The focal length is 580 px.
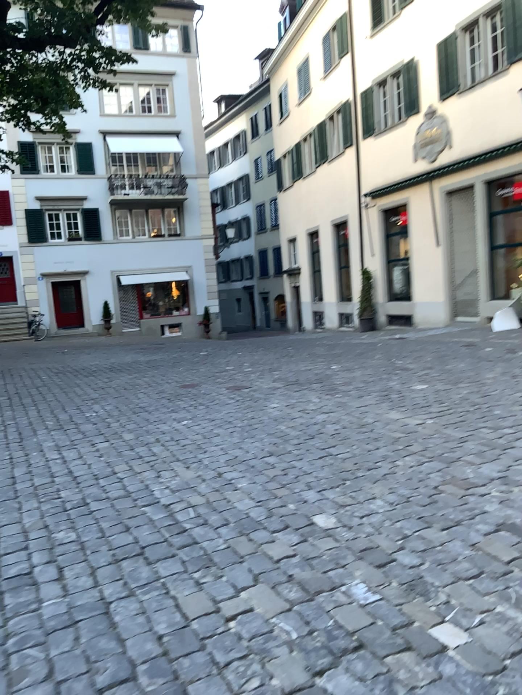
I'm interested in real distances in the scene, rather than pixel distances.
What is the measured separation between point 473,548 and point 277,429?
247 cm

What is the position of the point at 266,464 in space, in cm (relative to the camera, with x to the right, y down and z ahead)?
(5, 87, 403)

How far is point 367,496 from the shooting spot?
3.34 meters

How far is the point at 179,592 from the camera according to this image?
2.44 meters

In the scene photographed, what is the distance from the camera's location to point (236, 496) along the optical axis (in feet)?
11.3

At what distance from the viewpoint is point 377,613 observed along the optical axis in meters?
2.19

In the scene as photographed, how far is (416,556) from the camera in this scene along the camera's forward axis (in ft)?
8.56

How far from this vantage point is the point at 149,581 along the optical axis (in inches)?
99.9

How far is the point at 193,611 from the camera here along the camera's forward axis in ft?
7.52

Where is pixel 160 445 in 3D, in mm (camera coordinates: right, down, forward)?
(-794, 844, 4629)

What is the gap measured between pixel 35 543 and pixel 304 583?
4.80ft

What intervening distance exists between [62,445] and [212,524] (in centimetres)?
212

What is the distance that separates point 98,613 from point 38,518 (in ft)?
3.82

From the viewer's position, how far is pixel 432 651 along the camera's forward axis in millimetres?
1960

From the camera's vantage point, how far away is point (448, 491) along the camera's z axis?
334 cm

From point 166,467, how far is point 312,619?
209 cm

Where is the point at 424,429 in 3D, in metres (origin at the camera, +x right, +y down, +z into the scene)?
(1.32, 0.72, 4.66)
